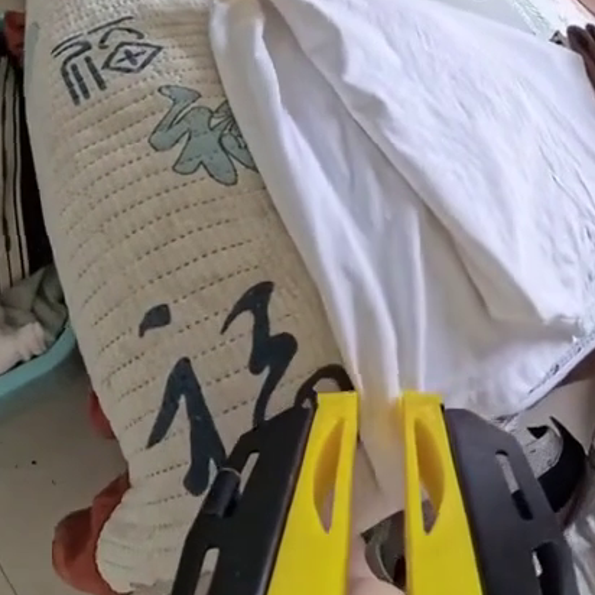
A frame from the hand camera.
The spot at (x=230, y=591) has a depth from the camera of 6.0 cm.
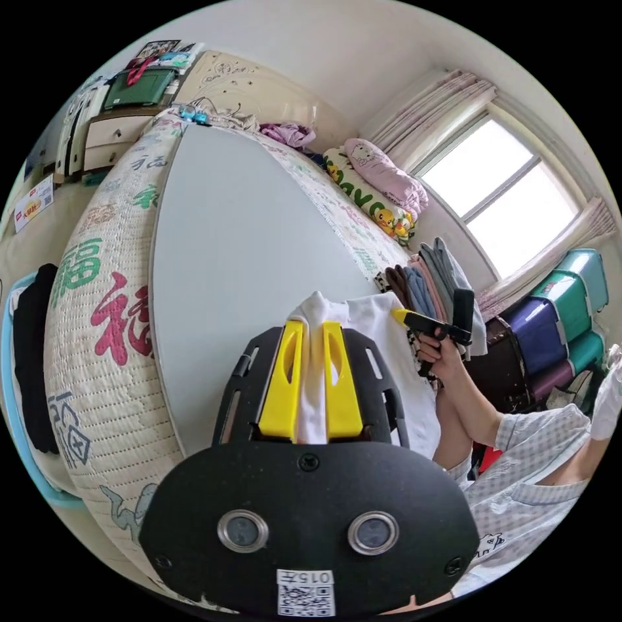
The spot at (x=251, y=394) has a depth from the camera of 7.0 cm.
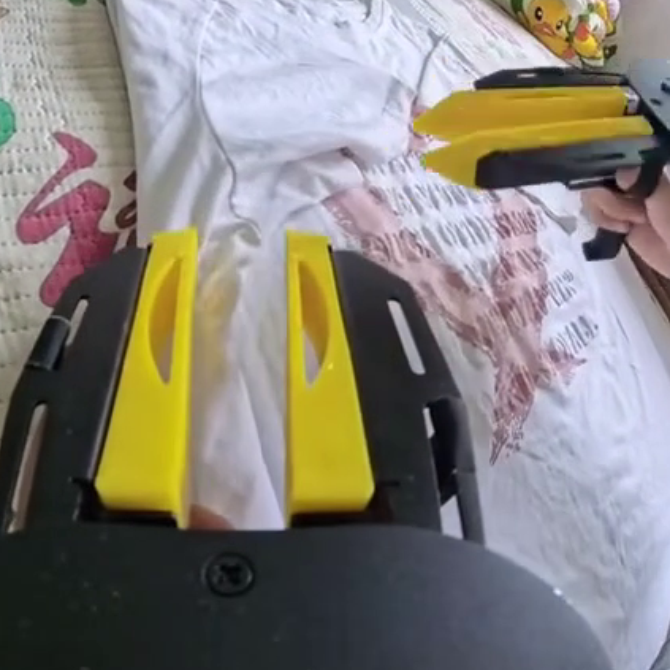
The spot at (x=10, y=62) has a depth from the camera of 18.3 cm.
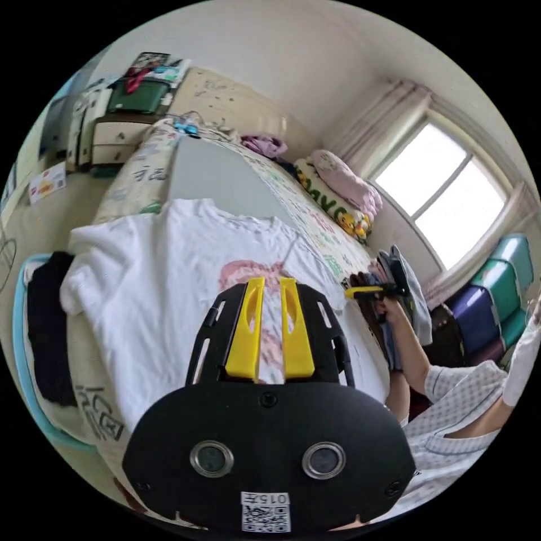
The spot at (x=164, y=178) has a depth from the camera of 35.4 cm.
